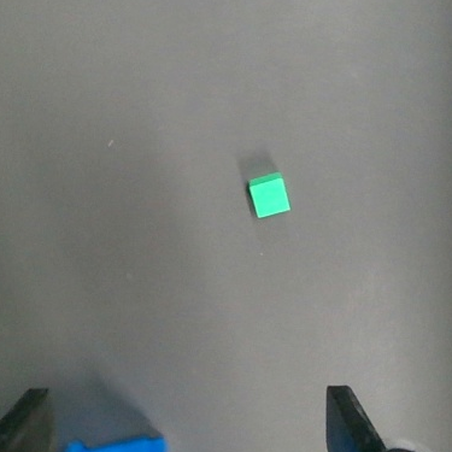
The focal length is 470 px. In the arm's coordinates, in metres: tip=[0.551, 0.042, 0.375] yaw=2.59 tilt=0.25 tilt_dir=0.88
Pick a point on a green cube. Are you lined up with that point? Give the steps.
Green cube: pixel (266, 188)
Where the gripper would land: (222, 185)
Offset right in the image ≈ 0.049 m
Offset up in the image ≈ -0.002 m
Image right, in the arm's axes = (cos(yaw), sin(yaw)) = (cos(2.59), sin(2.59)) = (-0.852, 0.524)
Image up, in the arm's axes = (-sin(yaw), cos(yaw)) = (-0.524, -0.852)
Move = offset right × image right + offset up × image up = 0.049 × (-0.852, 0.524) + (-0.002) × (-0.524, -0.852) = (-0.041, 0.027) m
Goal = tip + move = (0.551, 0.042) + (-0.041, 0.027) = (0.510, 0.069) m
Distance to move = √((-0.041)² + 0.027²) = 0.049 m
Lined up (within 0.02 m)? 0.049 ≥ 0.02, so no
